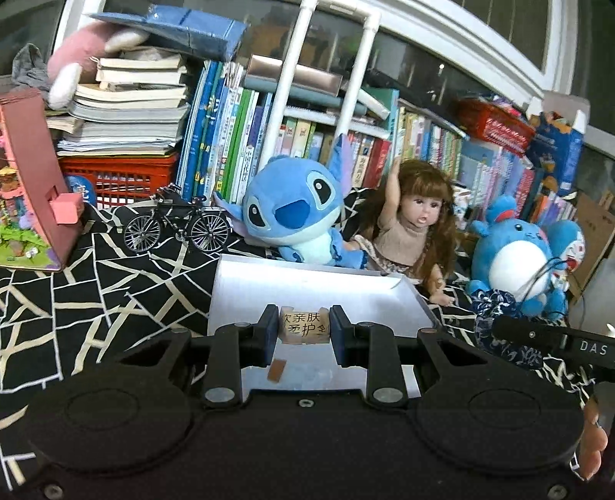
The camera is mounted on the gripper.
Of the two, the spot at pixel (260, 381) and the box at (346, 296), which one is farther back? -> The box at (346, 296)
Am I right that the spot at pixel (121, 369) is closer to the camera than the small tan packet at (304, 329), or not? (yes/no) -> Yes
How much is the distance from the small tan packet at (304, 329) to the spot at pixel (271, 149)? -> 359 millimeters
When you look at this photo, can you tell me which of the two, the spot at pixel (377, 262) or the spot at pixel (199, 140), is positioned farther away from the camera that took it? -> The spot at pixel (377, 262)
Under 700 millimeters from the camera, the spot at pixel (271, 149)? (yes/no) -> Yes
